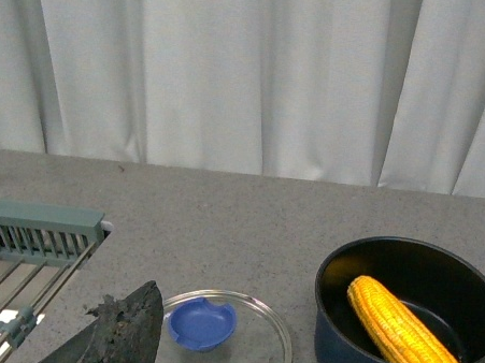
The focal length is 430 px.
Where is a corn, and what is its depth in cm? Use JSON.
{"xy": [404, 342], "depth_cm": 37.1}
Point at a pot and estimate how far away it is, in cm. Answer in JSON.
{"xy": [447, 293], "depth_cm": 44.9}
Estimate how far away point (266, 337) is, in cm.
44.2
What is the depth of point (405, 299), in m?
0.48
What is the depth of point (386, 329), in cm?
38.6
